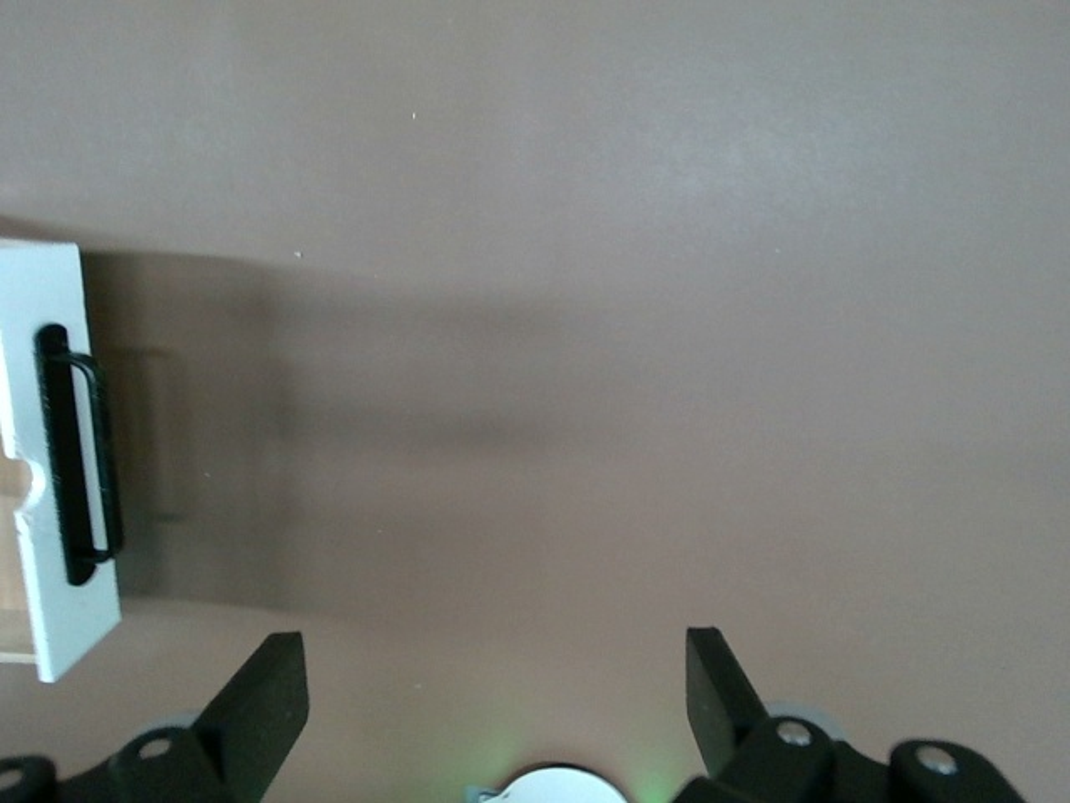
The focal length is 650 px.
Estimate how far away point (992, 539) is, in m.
0.557
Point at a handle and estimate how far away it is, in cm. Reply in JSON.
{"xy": [57, 358], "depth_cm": 45.4}
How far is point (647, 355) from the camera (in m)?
0.546
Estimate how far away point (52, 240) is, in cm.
57.0
